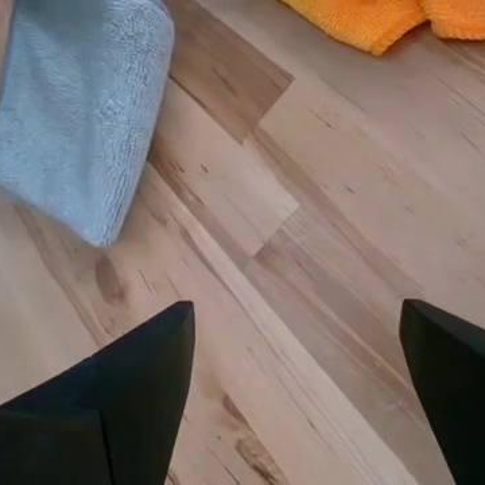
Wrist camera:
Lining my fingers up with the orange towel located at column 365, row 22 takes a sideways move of 1.5in right.
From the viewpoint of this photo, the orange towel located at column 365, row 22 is 7.9in away.
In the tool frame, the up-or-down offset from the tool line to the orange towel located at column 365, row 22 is 3.2in up.
